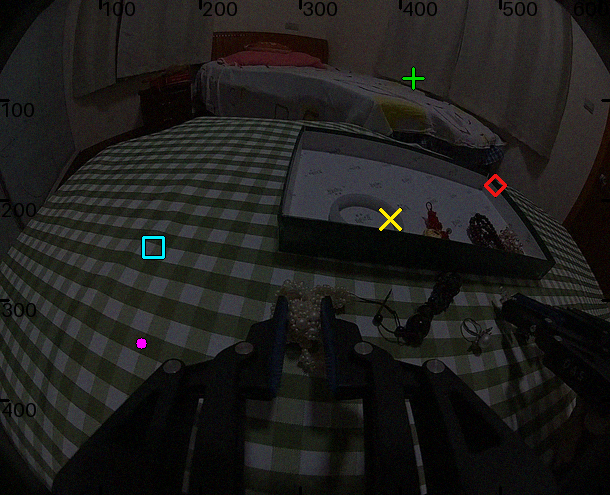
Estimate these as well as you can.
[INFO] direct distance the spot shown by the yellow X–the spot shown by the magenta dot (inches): 9.0
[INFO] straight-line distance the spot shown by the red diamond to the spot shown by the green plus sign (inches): 71.3
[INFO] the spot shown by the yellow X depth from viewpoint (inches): 8.5
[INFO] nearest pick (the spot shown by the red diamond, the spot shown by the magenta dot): spot shown by the magenta dot
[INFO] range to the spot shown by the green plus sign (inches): 55.7
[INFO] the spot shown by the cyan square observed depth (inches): 6.4
